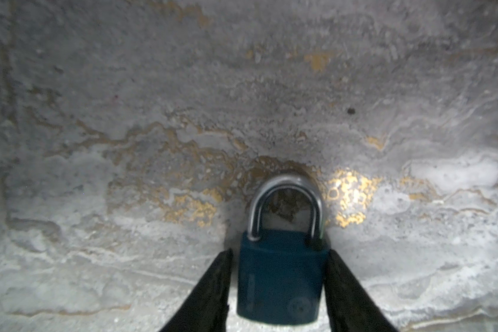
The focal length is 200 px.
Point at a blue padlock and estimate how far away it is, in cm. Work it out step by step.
Position in the image: (281, 257)
Endpoints: (271, 323), (297, 174)
Size in pixels = sqrt((297 - 271)**2 + (323 - 174)**2) = 151 px
Real size ~ 6.1 cm
Depth = focal length * real size / size in pixels = 200 * 6.1 / 151 = 8.1 cm
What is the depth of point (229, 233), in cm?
9.4
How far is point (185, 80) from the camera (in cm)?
8.1
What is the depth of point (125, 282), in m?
0.100
